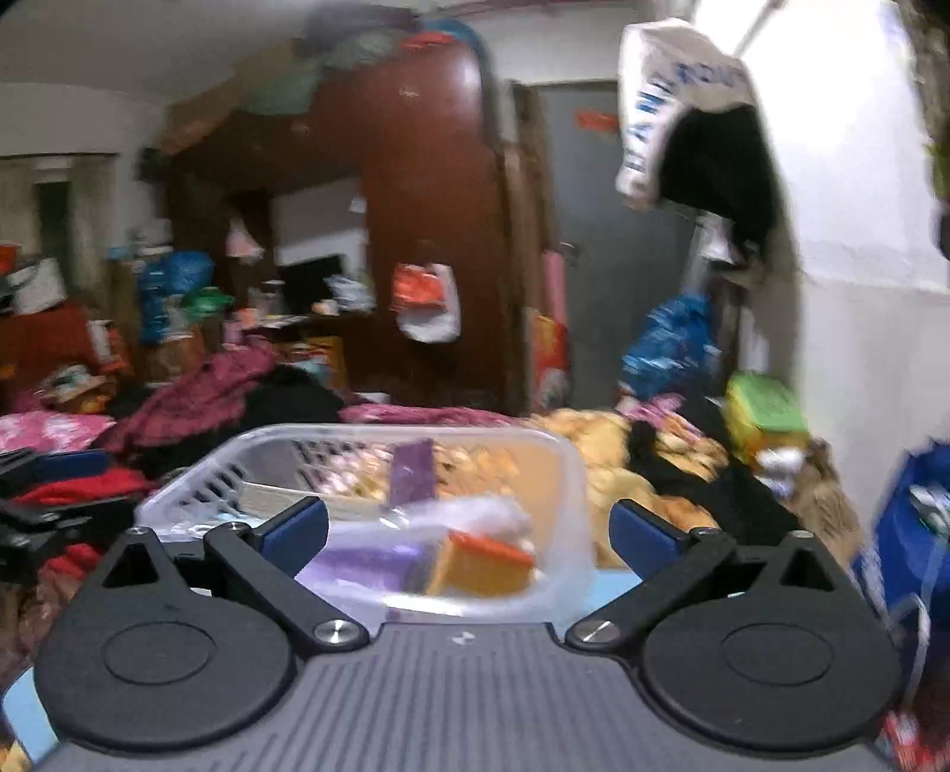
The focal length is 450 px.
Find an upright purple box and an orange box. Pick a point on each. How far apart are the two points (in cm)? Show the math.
Upright purple box: pixel (413, 478), depth ≈ 30.7 cm
Orange box: pixel (481, 565), depth ≈ 21.6 cm
Difference in the image plane ≈ 5.4 cm
Depth difference = 30.7 − 21.6 = 9.1 cm
Distance = √(difference in the image plane² + depth difference²) = √(5.4² + 9.1²) = 10.6 cm
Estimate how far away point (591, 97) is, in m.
2.15
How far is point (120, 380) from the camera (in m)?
2.62
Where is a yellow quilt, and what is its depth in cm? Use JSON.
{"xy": [594, 440], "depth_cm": 111.2}
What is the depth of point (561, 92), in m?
2.18
